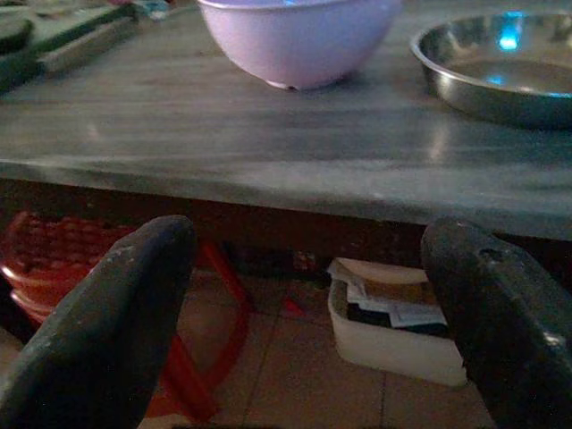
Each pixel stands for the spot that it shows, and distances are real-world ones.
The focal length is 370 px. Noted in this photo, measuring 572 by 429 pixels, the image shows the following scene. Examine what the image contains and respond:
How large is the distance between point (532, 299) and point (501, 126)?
0.180 m

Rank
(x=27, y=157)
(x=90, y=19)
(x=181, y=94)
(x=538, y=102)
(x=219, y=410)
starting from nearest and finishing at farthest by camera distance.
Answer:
(x=538, y=102)
(x=27, y=157)
(x=181, y=94)
(x=90, y=19)
(x=219, y=410)

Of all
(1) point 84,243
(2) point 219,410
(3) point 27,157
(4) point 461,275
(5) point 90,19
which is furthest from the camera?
(2) point 219,410

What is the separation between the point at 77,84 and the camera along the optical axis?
0.325 metres

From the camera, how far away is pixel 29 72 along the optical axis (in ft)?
1.121

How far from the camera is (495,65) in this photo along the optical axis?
246mm

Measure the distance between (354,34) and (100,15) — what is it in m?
0.358

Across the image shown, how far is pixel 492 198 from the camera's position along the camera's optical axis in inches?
6.67

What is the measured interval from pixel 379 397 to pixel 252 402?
0.904 ft

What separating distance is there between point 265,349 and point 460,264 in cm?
84.8

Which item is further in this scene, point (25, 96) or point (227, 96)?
point (25, 96)

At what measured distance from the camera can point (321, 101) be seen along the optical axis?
0.247 meters

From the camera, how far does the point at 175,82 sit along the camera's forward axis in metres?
0.303

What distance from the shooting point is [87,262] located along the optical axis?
49.1cm

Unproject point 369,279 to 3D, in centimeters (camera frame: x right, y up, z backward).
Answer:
(14.9, -10.9, -66.1)

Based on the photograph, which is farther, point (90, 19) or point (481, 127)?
point (90, 19)

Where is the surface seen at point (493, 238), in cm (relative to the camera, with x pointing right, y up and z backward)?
(4.6, -0.4, -8.1)

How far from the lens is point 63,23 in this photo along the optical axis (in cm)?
39.6

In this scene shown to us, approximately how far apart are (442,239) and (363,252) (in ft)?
0.385

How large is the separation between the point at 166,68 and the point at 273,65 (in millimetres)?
142

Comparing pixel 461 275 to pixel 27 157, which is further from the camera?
pixel 27 157

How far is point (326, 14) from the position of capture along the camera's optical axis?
20.1cm

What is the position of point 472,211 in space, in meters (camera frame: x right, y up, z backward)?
(0.088, 0.004, -0.172)
